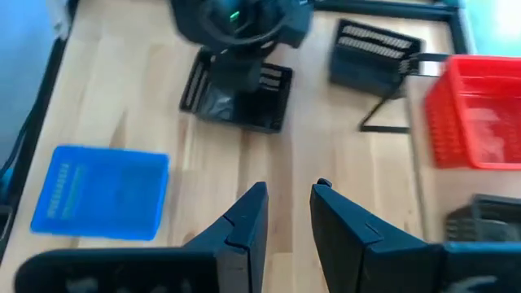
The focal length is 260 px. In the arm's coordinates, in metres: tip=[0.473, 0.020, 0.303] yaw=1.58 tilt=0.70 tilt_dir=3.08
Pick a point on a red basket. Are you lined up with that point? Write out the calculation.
Red basket: pixel (473, 100)
Going straight down, the gripper lands at: (259, 225)
Gap right in the picture ≈ 0.244 m
Gap up in the picture ≈ 0.136 m
Picture right, in the arm's axes = (cos(yaw), sin(yaw)) = (cos(1.58), sin(1.58)) = (-0.009, 1.000)
Picture up, in the arm's axes = (-sin(yaw), cos(yaw)) = (-1.000, -0.009)
Move = gap right · picture right + gap up · picture up = 0.244 · (-0.009, 1.000) + 0.136 · (-1.000, -0.009) = (-0.138, 0.243) m
New position = tip + move = (0.473, 0.020) + (-0.138, 0.243) = (0.335, 0.263) m
Distance to move = √((-0.138)² + 0.243²) = 0.279 m
Lined up (within 0.02 m)? 0.279 ≥ 0.02, so no
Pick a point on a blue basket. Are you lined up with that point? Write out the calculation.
Blue basket: pixel (100, 202)
Going straight down, the gripper lands at: (259, 225)
Gap right in the picture ≈ -0.227 m
Gap up in the picture ≈ 0.029 m
Picture right, in the arm's axes = (cos(yaw), sin(yaw)) = (cos(1.58), sin(1.58)) = (-0.009, 1.000)
Picture up, in the arm's axes = (-sin(yaw), cos(yaw)) = (-1.000, -0.009)
Move = gap right · picture right + gap up · picture up = -0.227 · (-0.009, 1.000) + 0.029 · (-1.000, -0.009) = (-0.027, -0.227) m
New position = tip + move = (0.473, 0.020) + (-0.027, -0.227) = (0.446, -0.207) m
Distance to move = √((-0.027)² + (-0.227)²) = 0.229 m
Lined up (within 0.02 m)? 0.229 ≥ 0.02, so no
